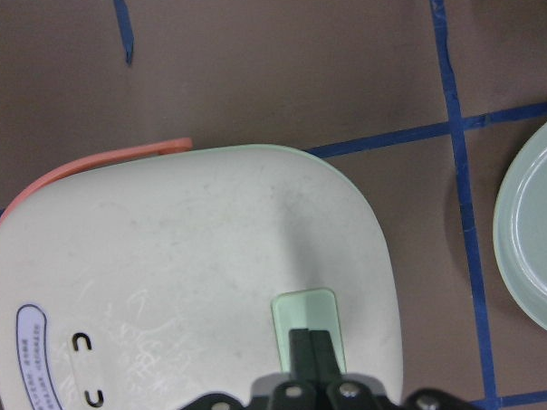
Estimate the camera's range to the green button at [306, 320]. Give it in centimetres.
16.7 cm

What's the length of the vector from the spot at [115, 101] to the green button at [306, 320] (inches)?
10.5 in

